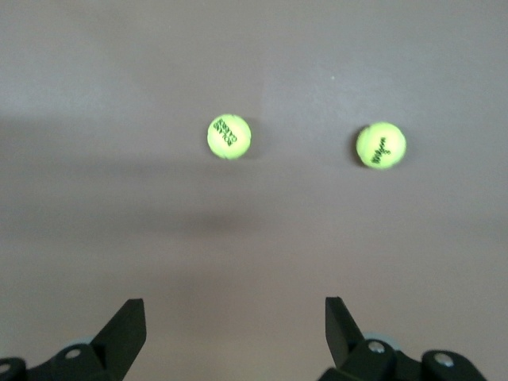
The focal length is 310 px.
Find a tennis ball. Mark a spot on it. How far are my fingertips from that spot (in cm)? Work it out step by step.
Where the fingertips would meet: at (235, 303), depth ~ 16.4 cm
Tennis ball: at (382, 142), depth ~ 43.6 cm
Forward = object depth - fingertip depth = 43.6 - 16.4 = 27.2 cm
Right of the fingertips ~ 19.1 cm
Down from the fingertips ~ -13.0 cm
Total distance = sqrt(forward**2 + right**2 + down**2) = sqrt(27.2**2 + 19.1**2 + (-13.0)**2) = 35.7 cm
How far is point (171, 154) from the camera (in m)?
0.526
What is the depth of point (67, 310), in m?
0.600
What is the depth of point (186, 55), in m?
0.495
